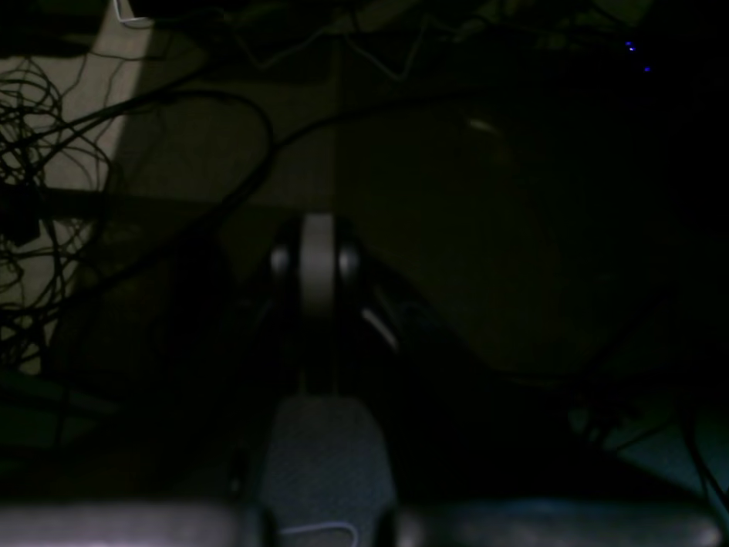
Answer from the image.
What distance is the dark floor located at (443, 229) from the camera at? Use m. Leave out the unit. 0.847
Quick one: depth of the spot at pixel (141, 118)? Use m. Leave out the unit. 0.898
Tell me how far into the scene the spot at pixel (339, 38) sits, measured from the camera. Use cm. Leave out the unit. 105.4
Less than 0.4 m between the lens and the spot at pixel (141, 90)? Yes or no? no
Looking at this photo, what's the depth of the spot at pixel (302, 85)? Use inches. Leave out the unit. 38.5
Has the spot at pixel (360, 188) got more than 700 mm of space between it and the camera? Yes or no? yes
